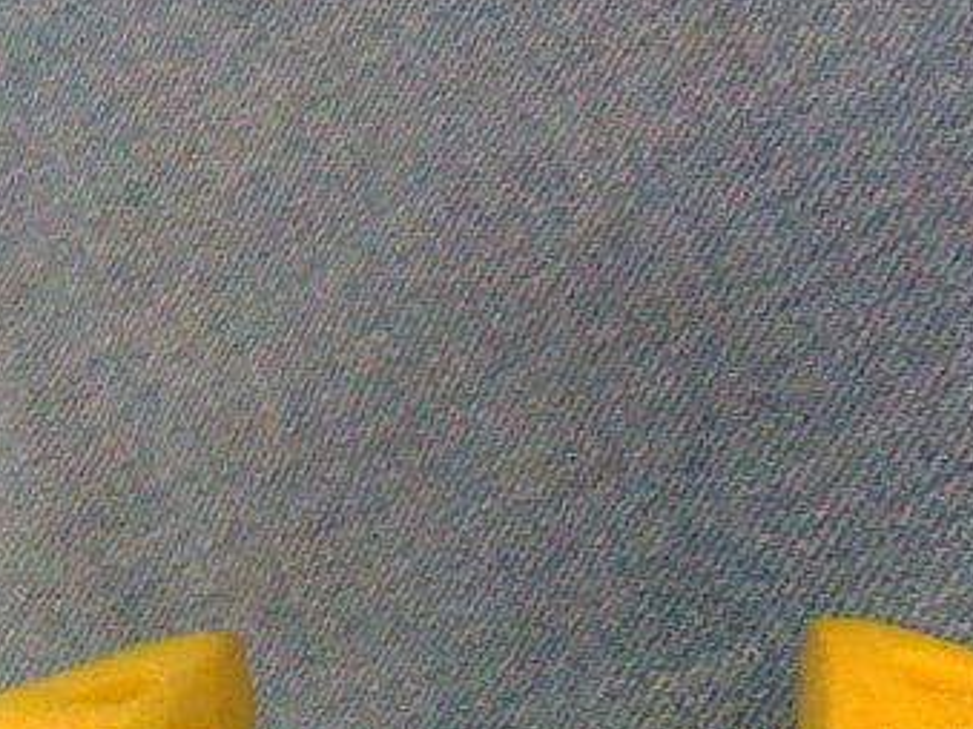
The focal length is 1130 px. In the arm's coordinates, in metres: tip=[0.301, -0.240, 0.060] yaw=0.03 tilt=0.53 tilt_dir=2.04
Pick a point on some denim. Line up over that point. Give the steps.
Denim: at (500, 147)
Going straight down, the gripper lands at: (598, 574)
Offset right in the picture ≈ -0.010 m
Offset up in the picture ≈ 0.050 m
Picture right, in the arm's axes = (cos(yaw), sin(yaw)) = (cos(0.03), sin(0.03)) = (1.000, 0.030)
Picture up, in the arm's axes = (-sin(yaw), cos(yaw)) = (-0.030, 1.000)
Move = offset right * picture right + offset up * picture up = -0.010 * (1.000, 0.030) + 0.050 * (-0.030, 1.000) = (-0.011, 0.050) m
Goal = tip + move = (0.301, -0.240) + (-0.011, 0.050) = (0.290, -0.190) m
Distance to move = sqrt((-0.011)^2 + 0.050^2) = 0.051 m
Lined up already (within 0.02 m)? 0.051 >= 0.02, so no
